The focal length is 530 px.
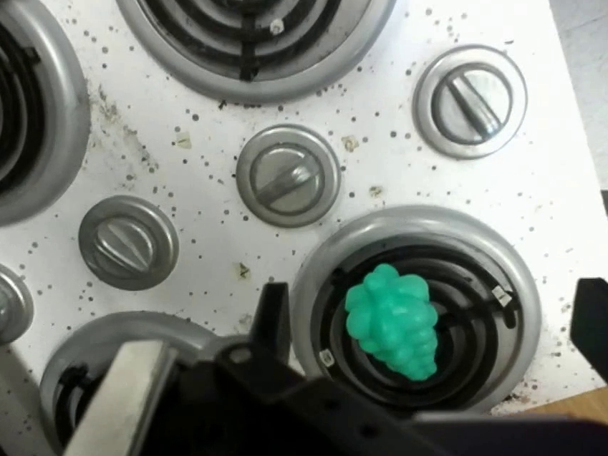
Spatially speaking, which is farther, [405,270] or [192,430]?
[405,270]

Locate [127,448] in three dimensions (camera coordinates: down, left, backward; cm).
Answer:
(3.6, 2.9, -8.8)

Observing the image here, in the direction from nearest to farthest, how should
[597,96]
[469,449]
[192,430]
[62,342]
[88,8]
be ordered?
[469,449] < [192,430] < [88,8] < [62,342] < [597,96]

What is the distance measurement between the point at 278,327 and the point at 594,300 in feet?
0.294

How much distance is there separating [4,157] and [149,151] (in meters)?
0.070

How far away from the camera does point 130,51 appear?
0.861ft

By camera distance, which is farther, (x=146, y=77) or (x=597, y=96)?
(x=597, y=96)

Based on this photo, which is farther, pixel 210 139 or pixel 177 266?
pixel 177 266

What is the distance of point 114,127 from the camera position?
27.3cm

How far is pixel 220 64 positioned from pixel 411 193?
112 millimetres

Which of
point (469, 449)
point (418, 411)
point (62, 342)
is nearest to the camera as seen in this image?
point (469, 449)

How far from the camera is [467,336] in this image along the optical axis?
10.47 inches

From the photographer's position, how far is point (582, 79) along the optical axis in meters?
0.764

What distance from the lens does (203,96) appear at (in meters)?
0.264

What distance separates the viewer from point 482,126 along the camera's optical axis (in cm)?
23.9

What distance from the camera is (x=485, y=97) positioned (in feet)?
0.788

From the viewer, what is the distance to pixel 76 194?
0.935 feet

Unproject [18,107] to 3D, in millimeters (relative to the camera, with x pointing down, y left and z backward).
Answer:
(-58, 138, -267)

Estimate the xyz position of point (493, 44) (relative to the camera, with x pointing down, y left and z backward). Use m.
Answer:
(-0.085, -0.088, -0.241)

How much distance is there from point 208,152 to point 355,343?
0.408 feet

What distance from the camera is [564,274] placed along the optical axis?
0.268 metres

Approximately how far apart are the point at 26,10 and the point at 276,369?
0.779ft

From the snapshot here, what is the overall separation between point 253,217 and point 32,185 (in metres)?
0.112
